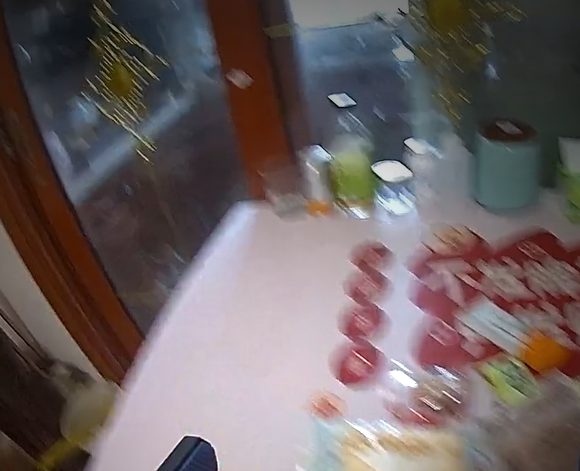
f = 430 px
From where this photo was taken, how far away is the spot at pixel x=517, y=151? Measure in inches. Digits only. 23.0
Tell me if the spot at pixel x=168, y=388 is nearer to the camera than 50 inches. Yes.
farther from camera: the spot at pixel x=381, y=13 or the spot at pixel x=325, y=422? spot at pixel x=381, y=13
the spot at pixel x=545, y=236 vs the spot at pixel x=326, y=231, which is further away spot at pixel x=326, y=231
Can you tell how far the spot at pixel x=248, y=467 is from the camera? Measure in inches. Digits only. 15.4
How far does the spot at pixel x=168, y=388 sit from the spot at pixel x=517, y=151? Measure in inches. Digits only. 23.4
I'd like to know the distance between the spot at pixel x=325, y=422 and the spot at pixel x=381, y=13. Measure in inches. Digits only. 24.0
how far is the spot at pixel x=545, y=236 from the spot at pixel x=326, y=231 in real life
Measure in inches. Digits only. 13.7
